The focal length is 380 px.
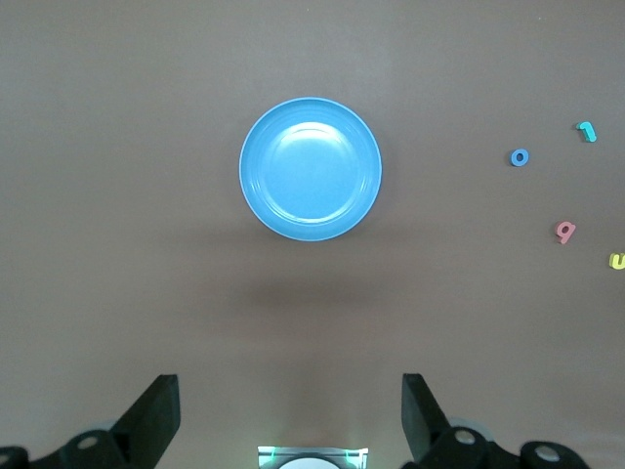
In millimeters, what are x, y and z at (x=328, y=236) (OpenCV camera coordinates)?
(19, -3, 548)

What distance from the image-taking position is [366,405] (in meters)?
0.643

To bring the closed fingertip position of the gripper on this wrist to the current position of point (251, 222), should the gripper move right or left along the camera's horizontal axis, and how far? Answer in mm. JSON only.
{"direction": "left", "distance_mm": 85}

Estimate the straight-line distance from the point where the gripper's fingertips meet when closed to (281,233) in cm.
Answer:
39.3

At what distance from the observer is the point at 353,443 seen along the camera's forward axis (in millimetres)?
662

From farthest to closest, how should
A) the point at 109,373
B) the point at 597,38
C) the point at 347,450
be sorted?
the point at 347,450 > the point at 109,373 > the point at 597,38

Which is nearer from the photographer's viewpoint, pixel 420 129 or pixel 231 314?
pixel 420 129

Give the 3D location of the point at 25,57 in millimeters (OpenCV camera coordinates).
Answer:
(-392, -246, 509)

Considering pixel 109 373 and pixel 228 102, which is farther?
pixel 109 373

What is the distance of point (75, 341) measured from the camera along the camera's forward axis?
0.612 meters

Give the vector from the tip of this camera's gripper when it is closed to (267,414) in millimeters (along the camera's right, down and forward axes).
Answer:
(-73, 239, 482)

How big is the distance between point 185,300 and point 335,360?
0.855ft

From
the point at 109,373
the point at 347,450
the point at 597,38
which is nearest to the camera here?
the point at 597,38

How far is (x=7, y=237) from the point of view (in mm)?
569

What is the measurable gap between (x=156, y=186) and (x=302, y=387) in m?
0.396

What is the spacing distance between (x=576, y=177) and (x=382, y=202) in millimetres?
289

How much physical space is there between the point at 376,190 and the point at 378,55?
0.182m

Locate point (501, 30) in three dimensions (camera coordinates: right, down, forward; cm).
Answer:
(25.0, -28.0, 50.5)

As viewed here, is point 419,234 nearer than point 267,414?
Yes

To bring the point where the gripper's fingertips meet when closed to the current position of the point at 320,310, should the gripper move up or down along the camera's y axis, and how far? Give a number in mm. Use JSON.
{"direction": "down", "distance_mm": 51}

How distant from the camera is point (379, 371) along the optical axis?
0.627 meters

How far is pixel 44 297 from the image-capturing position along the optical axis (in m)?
0.593

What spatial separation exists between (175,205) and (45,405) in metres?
0.426

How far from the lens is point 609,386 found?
2.092 ft

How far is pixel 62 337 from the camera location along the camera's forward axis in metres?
0.610

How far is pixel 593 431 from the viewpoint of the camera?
65.9cm

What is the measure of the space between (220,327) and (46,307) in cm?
27.8
